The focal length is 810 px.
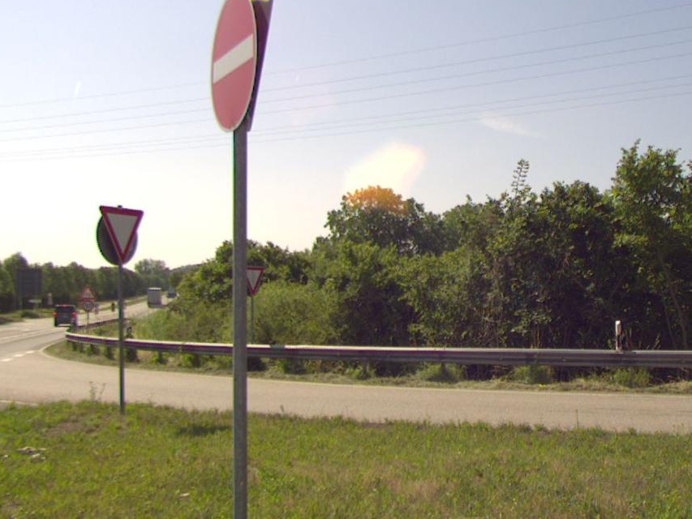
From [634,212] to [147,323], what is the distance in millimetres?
41961

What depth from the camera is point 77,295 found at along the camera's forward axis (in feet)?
139

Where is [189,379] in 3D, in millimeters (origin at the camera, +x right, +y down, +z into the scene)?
(-3558, 2661, 18938)

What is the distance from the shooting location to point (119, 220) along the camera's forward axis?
11.2 metres

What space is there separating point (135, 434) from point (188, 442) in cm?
111

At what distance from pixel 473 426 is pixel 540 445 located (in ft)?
4.94

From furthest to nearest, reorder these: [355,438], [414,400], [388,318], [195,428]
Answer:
[388,318] → [414,400] → [195,428] → [355,438]

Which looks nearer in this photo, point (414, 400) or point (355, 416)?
point (355, 416)

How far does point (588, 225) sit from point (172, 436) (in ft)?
53.4

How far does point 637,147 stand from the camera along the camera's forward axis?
20400mm

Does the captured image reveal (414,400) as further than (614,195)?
No

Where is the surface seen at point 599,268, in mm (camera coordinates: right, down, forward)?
(7075, 231, 21943)

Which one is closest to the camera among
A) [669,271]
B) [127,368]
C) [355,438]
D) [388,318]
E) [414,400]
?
[355,438]

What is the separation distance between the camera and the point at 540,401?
43.6 ft

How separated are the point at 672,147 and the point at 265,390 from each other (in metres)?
12.6

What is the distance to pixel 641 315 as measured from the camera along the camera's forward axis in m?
23.4

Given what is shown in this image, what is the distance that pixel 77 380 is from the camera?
727 inches

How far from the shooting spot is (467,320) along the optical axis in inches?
965

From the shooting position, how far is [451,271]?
88.0 ft

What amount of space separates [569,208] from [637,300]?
3739mm

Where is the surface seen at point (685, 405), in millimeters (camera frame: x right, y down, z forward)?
(5464, 2250, 12353)

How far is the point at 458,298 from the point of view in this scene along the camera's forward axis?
2470 cm

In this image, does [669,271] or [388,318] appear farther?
[388,318]
